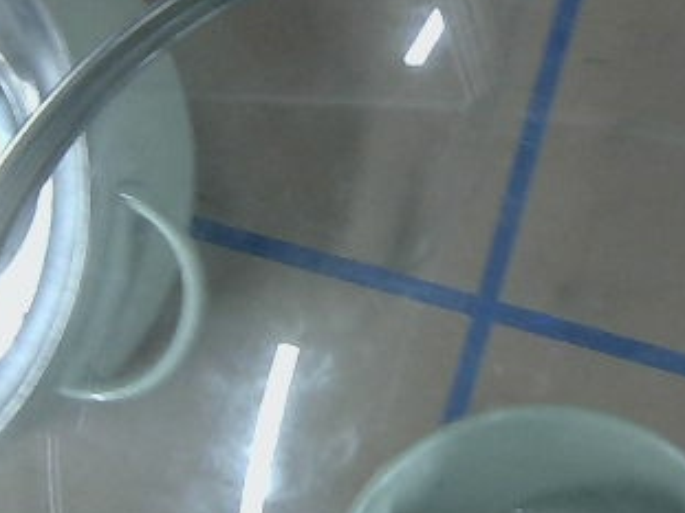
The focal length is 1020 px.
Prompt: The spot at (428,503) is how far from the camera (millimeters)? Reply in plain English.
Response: The depth of the spot at (428,503) is 152 millimeters.

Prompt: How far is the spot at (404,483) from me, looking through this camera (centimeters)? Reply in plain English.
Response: In this image, the depth of the spot at (404,483) is roughly 15.5 centimeters.

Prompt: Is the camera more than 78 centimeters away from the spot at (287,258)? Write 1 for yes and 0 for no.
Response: 0

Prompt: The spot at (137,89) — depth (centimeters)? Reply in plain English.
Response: The spot at (137,89) is at a depth of 27.2 centimeters.

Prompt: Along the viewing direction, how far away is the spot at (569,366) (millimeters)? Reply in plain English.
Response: Relative to the camera, the spot at (569,366) sits at a depth of 445 millimeters.

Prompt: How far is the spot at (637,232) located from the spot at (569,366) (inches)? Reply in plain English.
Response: The vector from the spot at (637,232) to the spot at (569,366) has a length of 2.7 inches.

